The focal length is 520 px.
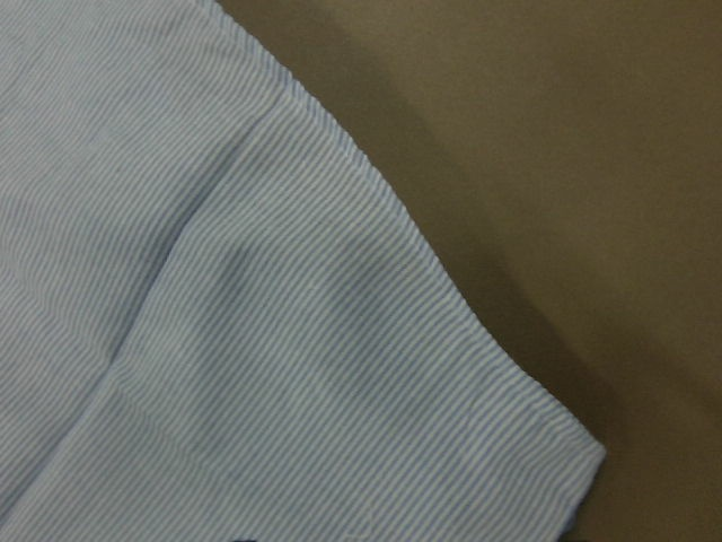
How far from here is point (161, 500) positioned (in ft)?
0.564

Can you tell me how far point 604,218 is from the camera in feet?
0.531

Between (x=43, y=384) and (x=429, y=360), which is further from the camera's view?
(x=43, y=384)

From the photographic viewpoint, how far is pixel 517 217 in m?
0.168

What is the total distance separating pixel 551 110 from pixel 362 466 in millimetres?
127

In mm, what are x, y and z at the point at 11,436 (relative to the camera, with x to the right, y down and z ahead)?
(-124, 59, 184)

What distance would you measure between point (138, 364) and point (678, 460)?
17.0 centimetres

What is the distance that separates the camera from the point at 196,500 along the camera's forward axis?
0.555 feet

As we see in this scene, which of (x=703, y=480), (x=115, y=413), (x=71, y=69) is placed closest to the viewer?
(x=703, y=480)

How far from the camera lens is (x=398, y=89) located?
0.182 meters

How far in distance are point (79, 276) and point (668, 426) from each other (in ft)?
0.641

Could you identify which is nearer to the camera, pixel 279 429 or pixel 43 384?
pixel 279 429

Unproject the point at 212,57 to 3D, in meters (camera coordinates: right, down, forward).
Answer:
(-0.052, -0.074, 0.182)

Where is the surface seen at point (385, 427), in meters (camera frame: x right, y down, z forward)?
(0.007, 0.048, 0.160)

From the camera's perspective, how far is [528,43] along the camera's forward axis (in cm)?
17.3

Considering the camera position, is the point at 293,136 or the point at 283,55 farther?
the point at 283,55

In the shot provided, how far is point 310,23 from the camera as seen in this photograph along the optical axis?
0.630ft

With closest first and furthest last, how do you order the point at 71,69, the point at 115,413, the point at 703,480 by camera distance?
the point at 703,480 → the point at 115,413 → the point at 71,69

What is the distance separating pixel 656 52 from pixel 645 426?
0.115 meters

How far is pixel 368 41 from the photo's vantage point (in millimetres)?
187

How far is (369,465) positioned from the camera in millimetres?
158

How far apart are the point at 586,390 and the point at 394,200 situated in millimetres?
82

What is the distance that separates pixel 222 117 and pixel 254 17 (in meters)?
0.051
